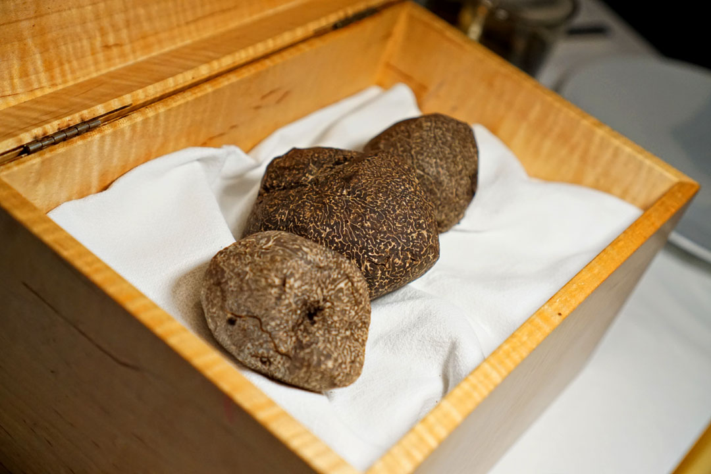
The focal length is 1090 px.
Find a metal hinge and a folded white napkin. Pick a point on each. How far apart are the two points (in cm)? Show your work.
Metal hinge: pixel (60, 135), depth ≈ 42.9 cm
Folded white napkin: pixel (407, 319), depth ≈ 46.3 cm
Gap across the image ≈ 15.8 cm
Depth gap = 46.3 - 42.9 = 3.4 cm
Straight-line distance = √(gap across the image² + depth gap²) = √(15.8² + 3.4²) = 16.2 cm
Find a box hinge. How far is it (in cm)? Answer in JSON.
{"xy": [355, 18], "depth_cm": 55.8}
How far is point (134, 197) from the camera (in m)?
0.461
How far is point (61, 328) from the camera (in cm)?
40.2
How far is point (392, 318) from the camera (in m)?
0.464
